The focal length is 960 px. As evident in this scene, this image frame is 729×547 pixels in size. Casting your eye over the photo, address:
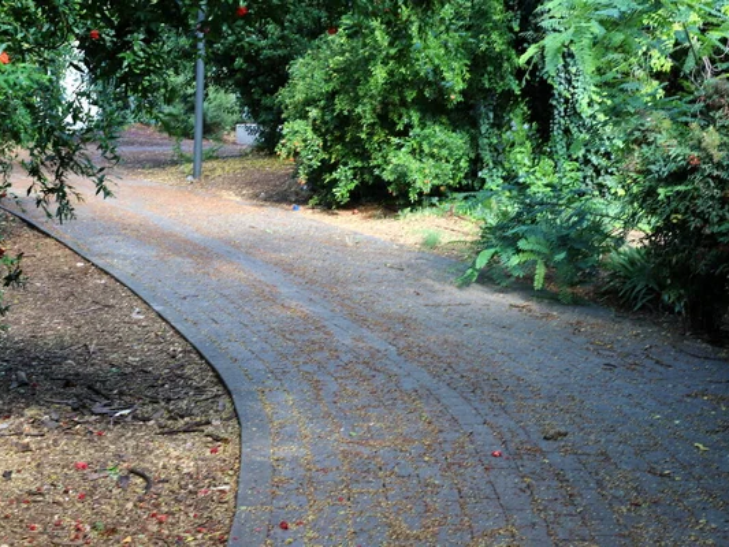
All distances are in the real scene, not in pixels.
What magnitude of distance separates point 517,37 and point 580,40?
7194 millimetres

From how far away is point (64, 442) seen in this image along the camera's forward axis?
208 inches

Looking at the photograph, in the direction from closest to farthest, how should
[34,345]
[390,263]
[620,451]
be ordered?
1. [620,451]
2. [34,345]
3. [390,263]

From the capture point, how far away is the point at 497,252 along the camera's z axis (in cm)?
940

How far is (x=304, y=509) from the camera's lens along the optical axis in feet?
14.4

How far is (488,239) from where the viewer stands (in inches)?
380

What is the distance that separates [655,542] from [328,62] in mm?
11057

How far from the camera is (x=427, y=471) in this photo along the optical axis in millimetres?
4824

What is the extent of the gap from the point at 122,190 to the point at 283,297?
9.16 metres

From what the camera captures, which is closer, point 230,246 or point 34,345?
point 34,345

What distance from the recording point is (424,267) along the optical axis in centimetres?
1058

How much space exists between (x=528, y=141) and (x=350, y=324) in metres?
7.32

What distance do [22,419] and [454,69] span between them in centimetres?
895

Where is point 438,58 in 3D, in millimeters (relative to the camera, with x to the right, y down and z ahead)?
(992, -2893, 12904)

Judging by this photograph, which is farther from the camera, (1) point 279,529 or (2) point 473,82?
(2) point 473,82

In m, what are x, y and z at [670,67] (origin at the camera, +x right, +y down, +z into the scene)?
(4.05, -2.72, 12.68)

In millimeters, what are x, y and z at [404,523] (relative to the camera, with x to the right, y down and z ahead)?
(175, 1101, 4238)

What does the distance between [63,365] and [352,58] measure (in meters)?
8.13

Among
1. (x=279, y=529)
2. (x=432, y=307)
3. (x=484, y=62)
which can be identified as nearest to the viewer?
(x=279, y=529)

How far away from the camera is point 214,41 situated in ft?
15.3

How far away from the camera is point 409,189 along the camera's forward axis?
13.6 meters

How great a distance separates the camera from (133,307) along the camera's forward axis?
8.43m

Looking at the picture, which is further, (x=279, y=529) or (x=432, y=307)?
(x=432, y=307)
